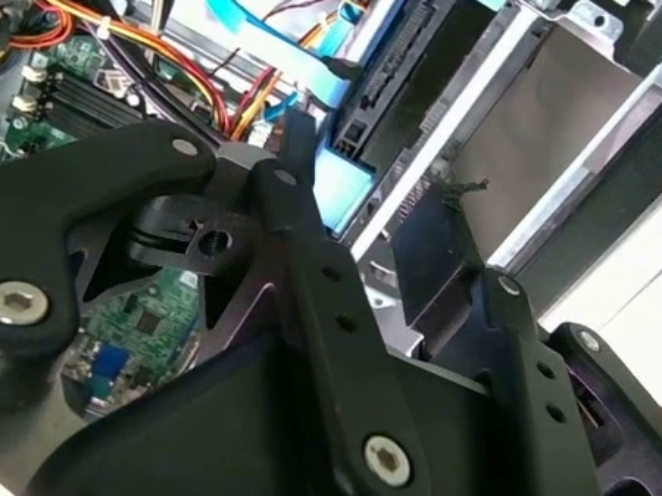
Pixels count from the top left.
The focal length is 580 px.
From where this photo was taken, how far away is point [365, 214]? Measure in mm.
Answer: 218
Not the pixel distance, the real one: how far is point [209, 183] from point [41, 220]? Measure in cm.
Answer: 4.0
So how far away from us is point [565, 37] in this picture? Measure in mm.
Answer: 277
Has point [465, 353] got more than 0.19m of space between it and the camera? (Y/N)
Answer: N
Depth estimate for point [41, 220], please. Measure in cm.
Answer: 7.6
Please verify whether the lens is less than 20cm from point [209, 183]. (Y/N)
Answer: Y
